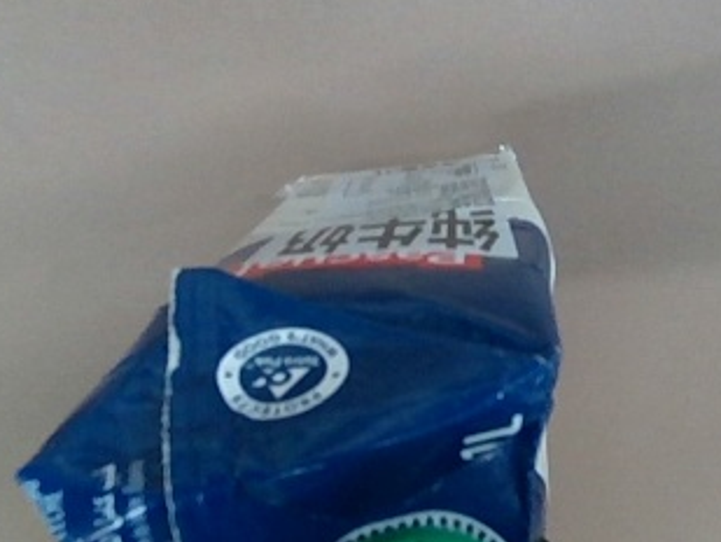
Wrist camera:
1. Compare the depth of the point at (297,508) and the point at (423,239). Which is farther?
The point at (423,239)
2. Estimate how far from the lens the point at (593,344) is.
Approximately 38.4 cm
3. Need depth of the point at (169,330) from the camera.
Approximately 12.5 cm
